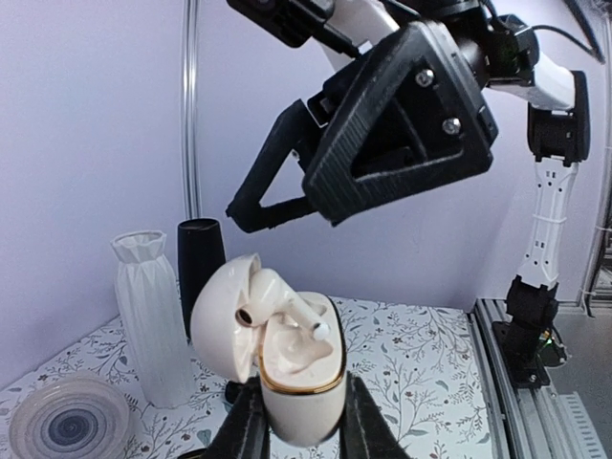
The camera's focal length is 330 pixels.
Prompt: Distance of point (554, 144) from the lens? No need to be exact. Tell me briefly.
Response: The camera is separated from point (554, 144) by 35 centimetres.

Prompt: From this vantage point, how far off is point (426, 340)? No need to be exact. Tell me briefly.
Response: Point (426, 340) lies at roughly 54 centimetres from the camera.

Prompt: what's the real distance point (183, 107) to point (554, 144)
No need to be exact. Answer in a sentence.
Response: A string stretched from point (183, 107) to point (554, 144) would measure 81 centimetres.

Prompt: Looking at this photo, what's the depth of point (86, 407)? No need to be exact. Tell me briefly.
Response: The camera depth at point (86, 407) is 34 centimetres.

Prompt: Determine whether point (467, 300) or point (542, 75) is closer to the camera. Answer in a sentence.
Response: Of point (467, 300) and point (542, 75), the shallower in depth is point (542, 75).

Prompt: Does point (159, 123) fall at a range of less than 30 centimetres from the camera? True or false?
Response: false

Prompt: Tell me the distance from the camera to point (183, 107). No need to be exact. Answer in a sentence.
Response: From where the picture was taken, point (183, 107) is about 77 centimetres away.

